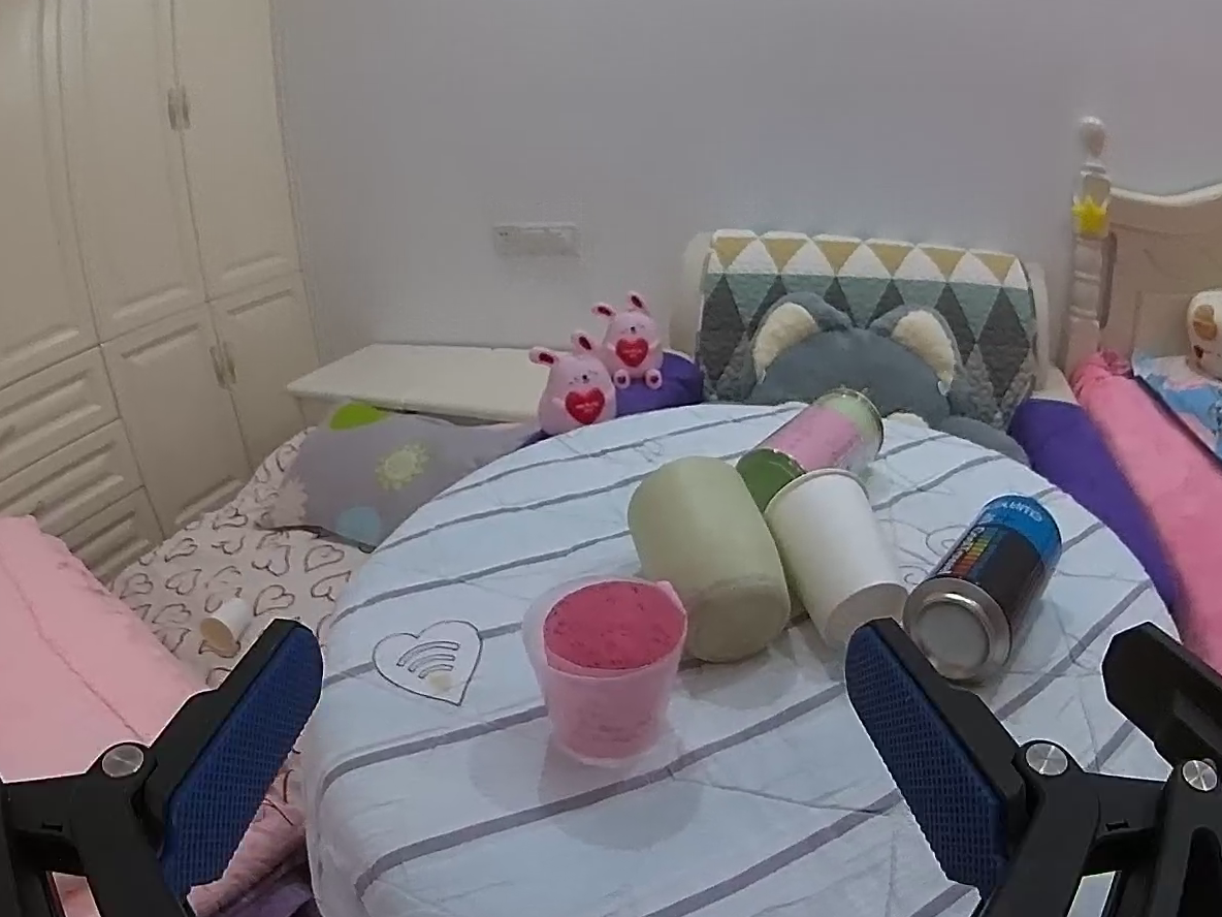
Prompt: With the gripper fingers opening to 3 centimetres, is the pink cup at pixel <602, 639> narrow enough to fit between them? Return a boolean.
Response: False

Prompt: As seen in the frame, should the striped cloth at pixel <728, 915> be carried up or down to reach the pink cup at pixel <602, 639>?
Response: Up

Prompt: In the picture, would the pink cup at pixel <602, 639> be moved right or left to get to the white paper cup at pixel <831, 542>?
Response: Right

